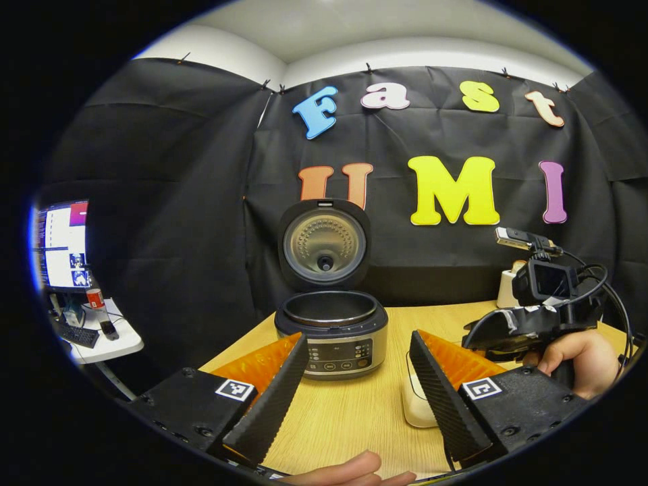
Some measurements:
Please identify which of the point at x=433, y=275 and the point at x=324, y=255 is nearest the camera.
Answer:
the point at x=324, y=255
Is it more than 1000 mm from the camera to the point at x=214, y=298?
Answer:
no
Guess how far the point at x=368, y=93 is from the lens. Use millimetres.
Answer:
745 mm
Can you tell how far the point at x=412, y=318 is from the camera, in millimetres?
Answer:
597 mm
